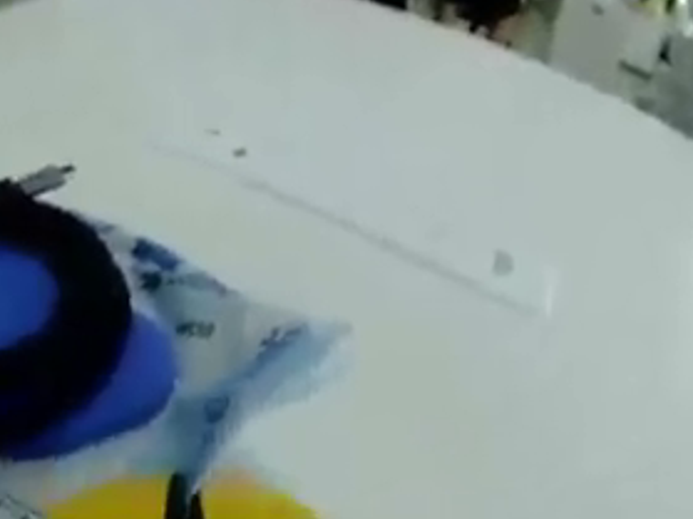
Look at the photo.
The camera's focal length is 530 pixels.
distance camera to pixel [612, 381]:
10.9 in
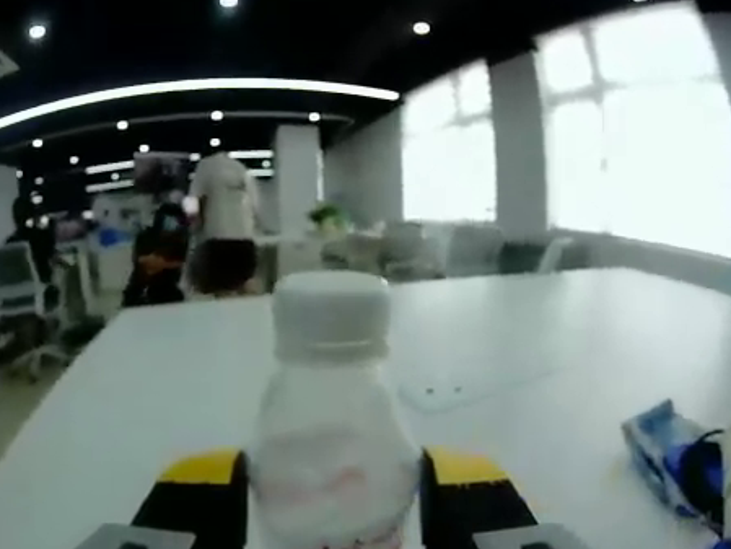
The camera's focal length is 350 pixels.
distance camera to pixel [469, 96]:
128.6 in
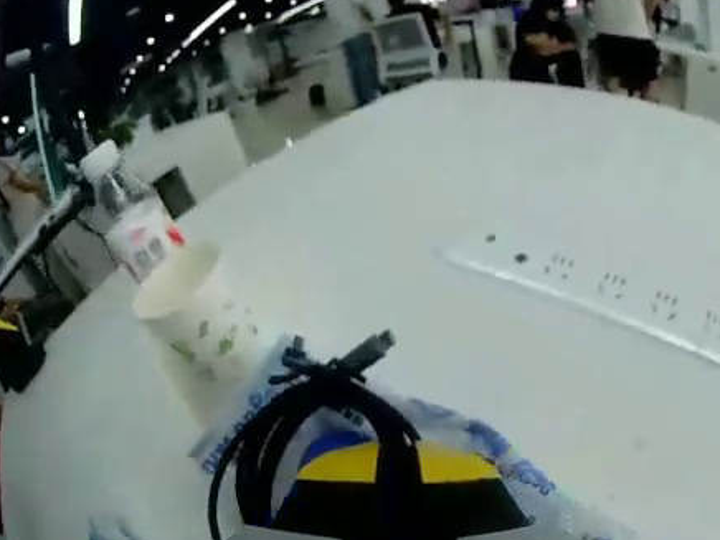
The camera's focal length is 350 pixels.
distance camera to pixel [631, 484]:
4.0 in
